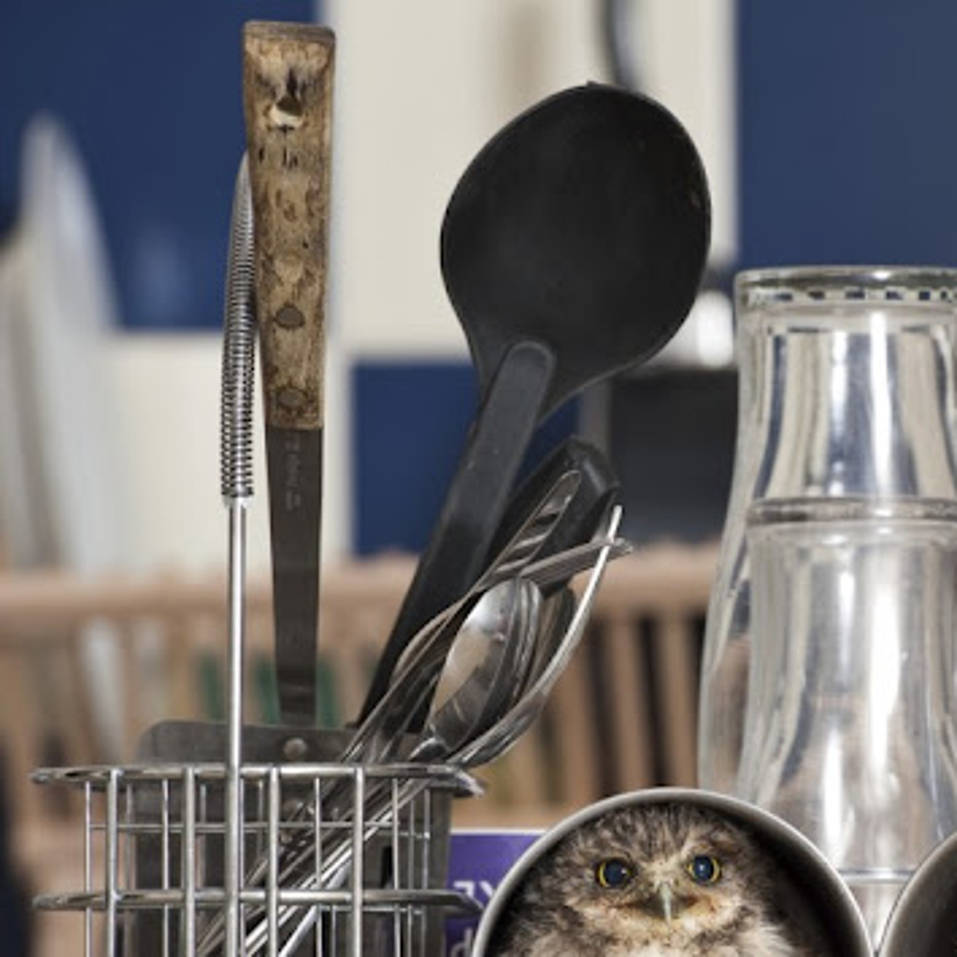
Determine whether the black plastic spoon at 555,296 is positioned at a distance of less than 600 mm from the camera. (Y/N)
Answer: N
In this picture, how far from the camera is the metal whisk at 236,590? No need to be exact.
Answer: The camera is 95 cm from the metal whisk at 236,590.
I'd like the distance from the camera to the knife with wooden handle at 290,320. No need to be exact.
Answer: I'd say 100 cm.
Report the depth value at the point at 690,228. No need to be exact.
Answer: Somewhere near 105 cm.
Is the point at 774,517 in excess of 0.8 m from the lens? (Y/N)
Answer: Y
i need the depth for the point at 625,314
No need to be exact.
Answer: Roughly 105 cm.
